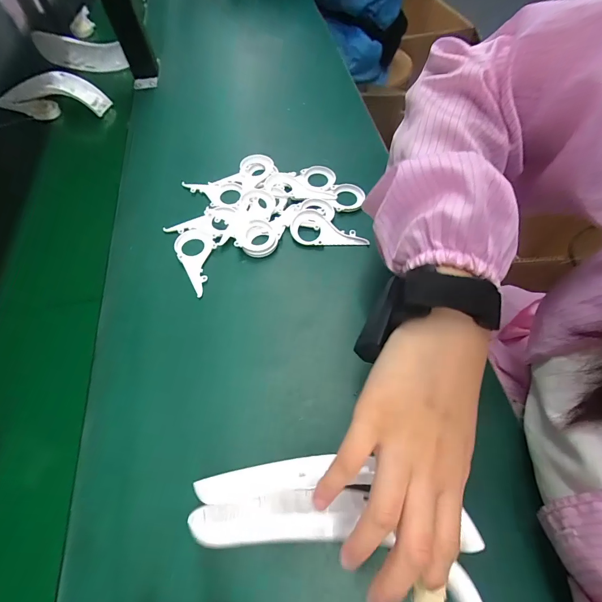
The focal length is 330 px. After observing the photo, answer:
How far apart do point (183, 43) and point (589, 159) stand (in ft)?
3.533

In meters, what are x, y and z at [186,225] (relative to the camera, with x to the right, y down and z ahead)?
(-0.146, -0.096, 0.422)

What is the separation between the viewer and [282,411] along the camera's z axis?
1.013ft

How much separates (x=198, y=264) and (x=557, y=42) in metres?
0.355

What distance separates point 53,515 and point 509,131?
1.750ft

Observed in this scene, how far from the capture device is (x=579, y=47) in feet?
0.640

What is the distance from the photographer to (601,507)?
19.1 centimetres

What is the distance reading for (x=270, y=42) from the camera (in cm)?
80.3

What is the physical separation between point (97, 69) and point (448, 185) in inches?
32.68

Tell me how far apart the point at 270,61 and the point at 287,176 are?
2.110 ft

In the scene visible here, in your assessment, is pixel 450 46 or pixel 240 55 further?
pixel 240 55

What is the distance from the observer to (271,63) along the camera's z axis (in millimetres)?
892

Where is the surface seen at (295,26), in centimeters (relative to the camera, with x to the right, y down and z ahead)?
(-1.4, -62.8, 76.0)

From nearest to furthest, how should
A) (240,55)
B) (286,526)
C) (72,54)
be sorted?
(286,526), (72,54), (240,55)

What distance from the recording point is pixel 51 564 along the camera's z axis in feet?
1.052

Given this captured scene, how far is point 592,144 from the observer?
206 mm

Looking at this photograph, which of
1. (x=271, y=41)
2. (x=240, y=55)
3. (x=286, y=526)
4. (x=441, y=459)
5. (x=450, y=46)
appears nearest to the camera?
(x=441, y=459)

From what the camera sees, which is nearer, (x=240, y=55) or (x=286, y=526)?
(x=286, y=526)

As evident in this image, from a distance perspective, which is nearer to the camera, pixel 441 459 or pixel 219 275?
pixel 441 459

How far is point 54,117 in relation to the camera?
1.949 feet

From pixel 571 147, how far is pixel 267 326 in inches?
10.96

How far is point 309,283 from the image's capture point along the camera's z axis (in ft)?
1.238

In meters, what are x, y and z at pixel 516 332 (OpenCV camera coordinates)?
(0.277, 0.040, 0.426)
